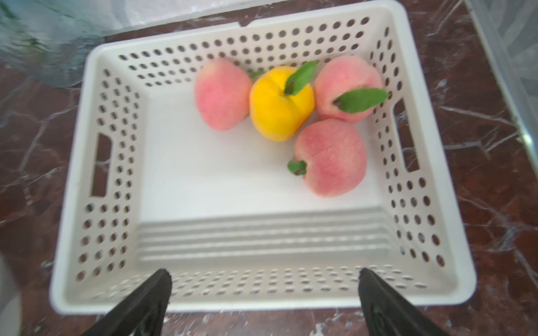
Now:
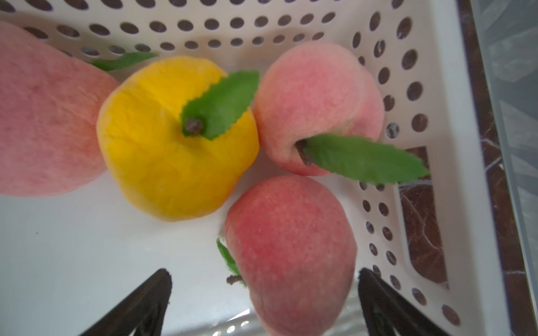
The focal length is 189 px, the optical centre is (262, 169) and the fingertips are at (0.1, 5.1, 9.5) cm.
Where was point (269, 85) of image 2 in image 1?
[321, 75]
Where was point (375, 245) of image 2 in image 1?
[385, 157]
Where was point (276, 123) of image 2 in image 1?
[323, 91]
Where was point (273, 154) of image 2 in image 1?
[322, 109]
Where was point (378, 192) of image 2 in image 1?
[383, 119]
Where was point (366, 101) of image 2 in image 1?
[369, 77]
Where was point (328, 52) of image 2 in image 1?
[348, 58]
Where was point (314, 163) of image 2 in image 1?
[343, 110]
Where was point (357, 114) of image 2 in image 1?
[363, 82]
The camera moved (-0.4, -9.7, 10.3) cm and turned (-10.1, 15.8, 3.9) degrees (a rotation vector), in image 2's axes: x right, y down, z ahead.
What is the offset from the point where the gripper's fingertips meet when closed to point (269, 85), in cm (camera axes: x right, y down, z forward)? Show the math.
Same point in image 1: (321, 75)
Lens distortion: small, but non-square pixels can throw off triangulation
Depth: about 9.1 cm
Right of the camera: about 0.4 cm
Down from the camera: about -3.8 cm
Offset = (right, down, depth) - fingertips = (0.4, -3.8, 9.1) - (0.1, 5.1, 9.5) = (0.3, -8.9, -0.4) cm
Would the fingertips close on that exact spot? no
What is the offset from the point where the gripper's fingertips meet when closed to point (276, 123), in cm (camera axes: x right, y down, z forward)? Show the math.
Same point in image 1: (323, 91)
Lens distortion: small, but non-square pixels can throw off triangulation
Depth: about 9.4 cm
Right of the camera: about 0.7 cm
Down from the camera: about -2.1 cm
Offset = (right, down, depth) - fingertips = (0.7, -2.1, 9.4) - (0.1, 5.1, 9.5) = (0.6, -7.2, -0.1) cm
Would the fingertips close on that exact spot? no
